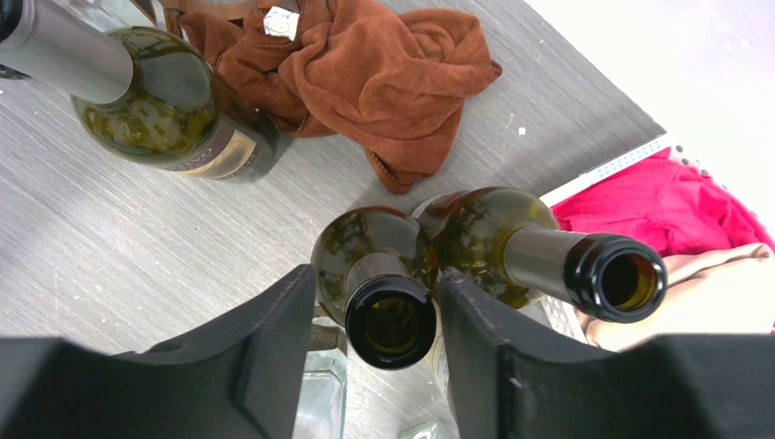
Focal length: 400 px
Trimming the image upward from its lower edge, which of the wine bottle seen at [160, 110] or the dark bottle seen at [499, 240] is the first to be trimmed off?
the dark bottle
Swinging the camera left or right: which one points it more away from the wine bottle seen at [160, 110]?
right
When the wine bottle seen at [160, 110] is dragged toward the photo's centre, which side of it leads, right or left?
right
